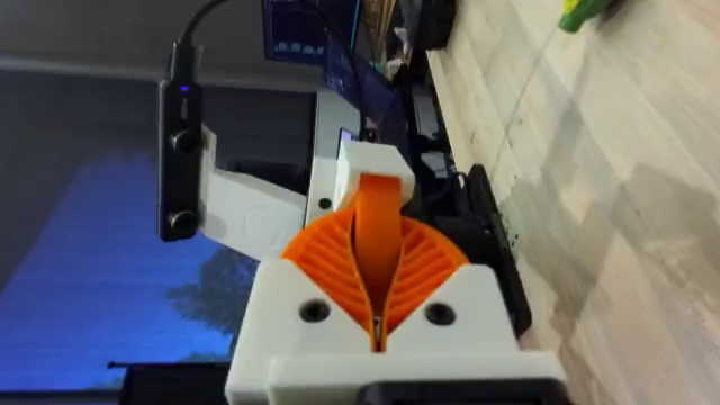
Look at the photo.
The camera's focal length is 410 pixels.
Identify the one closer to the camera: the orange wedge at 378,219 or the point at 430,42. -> the orange wedge at 378,219
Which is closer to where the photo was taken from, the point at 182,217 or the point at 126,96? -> the point at 182,217
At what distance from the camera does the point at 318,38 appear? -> 142.4 centimetres
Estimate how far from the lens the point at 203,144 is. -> 29.2 centimetres
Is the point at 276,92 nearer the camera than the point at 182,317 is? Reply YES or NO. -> NO
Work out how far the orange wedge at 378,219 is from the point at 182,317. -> 213.2 centimetres
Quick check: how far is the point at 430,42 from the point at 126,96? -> 244.9 centimetres
